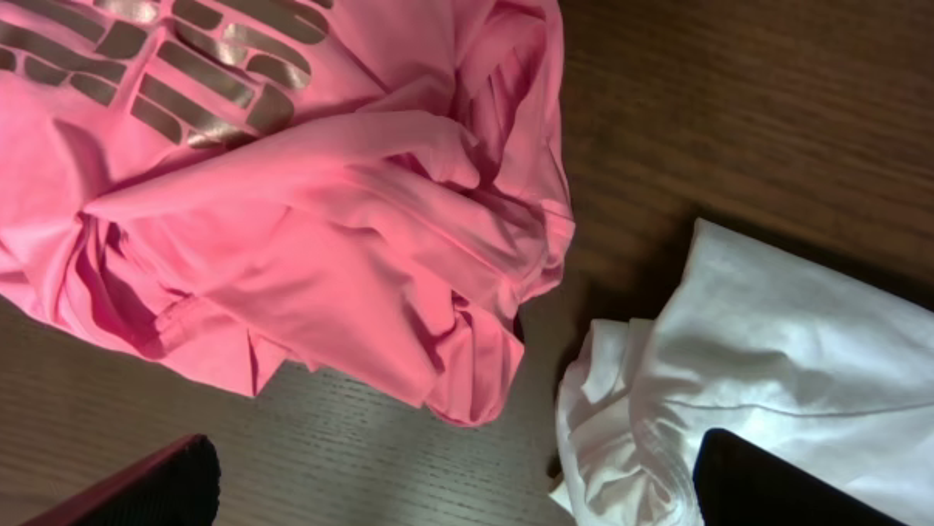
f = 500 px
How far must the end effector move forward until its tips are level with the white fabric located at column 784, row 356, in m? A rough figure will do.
approx. 0.13 metres
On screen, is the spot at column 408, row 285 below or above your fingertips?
above
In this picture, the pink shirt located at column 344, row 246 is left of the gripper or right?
left
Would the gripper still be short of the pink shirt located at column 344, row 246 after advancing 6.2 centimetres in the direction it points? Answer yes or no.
yes
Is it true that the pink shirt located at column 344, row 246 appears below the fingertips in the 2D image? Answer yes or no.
no
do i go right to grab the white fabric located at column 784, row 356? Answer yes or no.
yes
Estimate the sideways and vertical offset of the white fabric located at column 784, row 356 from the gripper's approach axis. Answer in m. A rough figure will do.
0.16 metres to the right and 0.07 metres down
